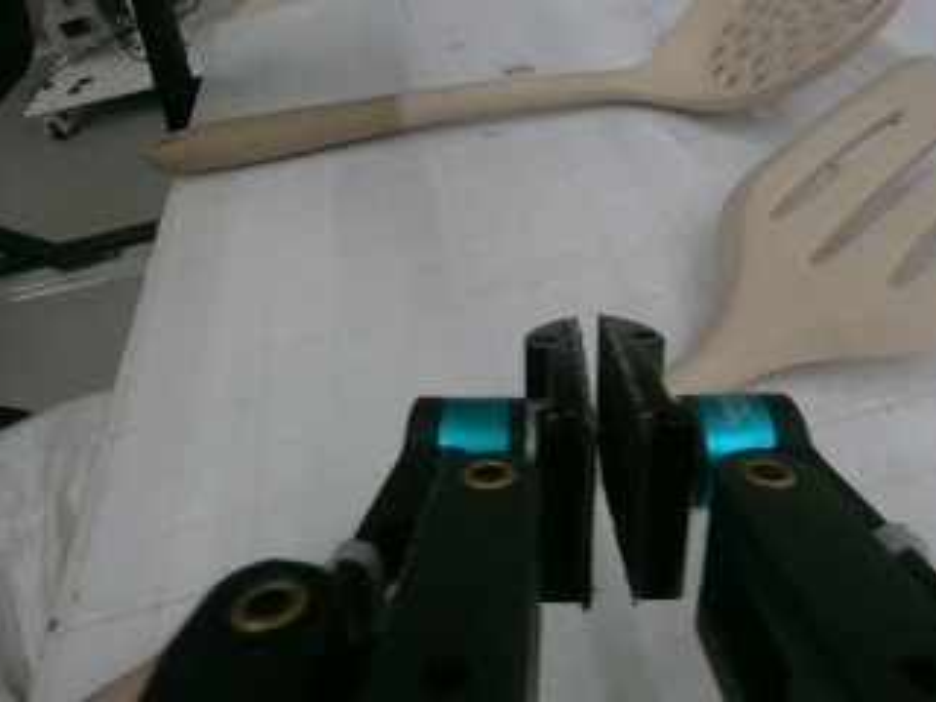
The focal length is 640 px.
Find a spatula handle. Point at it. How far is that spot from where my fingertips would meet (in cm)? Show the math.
Where the fingertips would meet: at (574, 386), depth ≈ 11.2 cm
Spatula handle: at (258, 138), depth ≈ 27.7 cm
Forward = object depth − fingertip depth = 27.7 − 11.2 = 16.5 cm
Right of the fingertips ≈ -12.5 cm
Down from the fingertips ≈ -9.9 cm
Distance = √(forward² + right² + down²) = √(16.5² + (-12.5)² + (-9.9)²) = 22.9 cm
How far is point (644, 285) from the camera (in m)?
0.204
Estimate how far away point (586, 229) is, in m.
0.227
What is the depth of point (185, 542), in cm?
16.6
